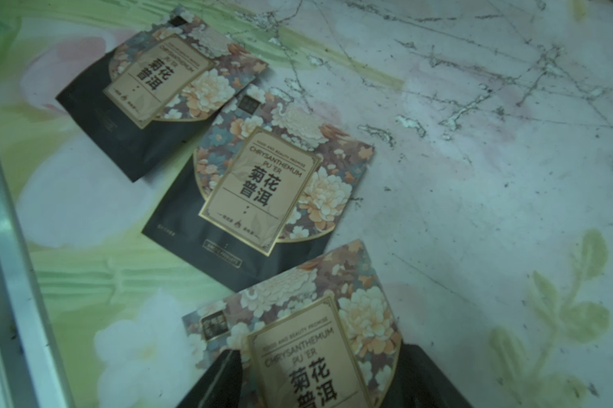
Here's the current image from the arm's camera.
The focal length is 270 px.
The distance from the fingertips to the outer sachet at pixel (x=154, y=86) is 14.7 cm.
